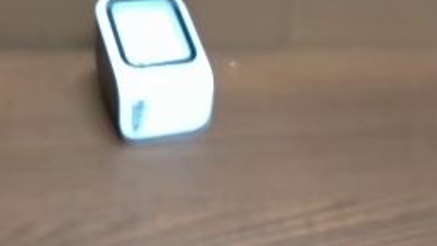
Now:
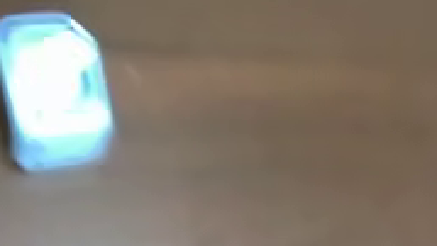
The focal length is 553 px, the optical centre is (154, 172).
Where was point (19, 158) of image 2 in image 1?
[122, 127]
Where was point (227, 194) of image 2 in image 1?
[356, 159]
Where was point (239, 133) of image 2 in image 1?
[357, 108]
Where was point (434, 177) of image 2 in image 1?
out of view
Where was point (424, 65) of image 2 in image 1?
out of view
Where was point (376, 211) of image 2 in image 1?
out of view
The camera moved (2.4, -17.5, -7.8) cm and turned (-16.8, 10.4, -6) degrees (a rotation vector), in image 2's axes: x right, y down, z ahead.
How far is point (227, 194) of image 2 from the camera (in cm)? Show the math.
Match in image 1: (356, 159)
Lens distortion: small
Without the rotation = (356, 159) rotated by (16.8, -10.4, 6) degrees = (263, 12)
Disparity in y = 12 - 194 = -182 px
Pixels from centre = 12 - 172 = -160 px
Depth = (focal length × move down - pixels from centre × move ahead) / disparity = (553 × (-17.5) - (-160) × (-7.8)) / (-182) = (-9677.5 - 1248) / (-182) = -10925.5 / (-182) = 60.0 cm
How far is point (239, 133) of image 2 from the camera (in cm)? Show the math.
Match in image 1: (357, 108)
Lens distortion: small
Without the rotation = (357, 108) rotated by (16.8, -10.4, 6) degrees = (273, -42)
Disparity in y = -42 - 133 = -175 px
Pixels from centre = -42 - 172 = -214 px
Depth = (focal length × move down - pixels from centre × move ahead) / disparity = (553 × (-17.5) - (-214) × (-7.8)) / (-175) = (-9677.5 - 1669.2) / (-175) = -11346.7 / (-175) = 64.8 cm
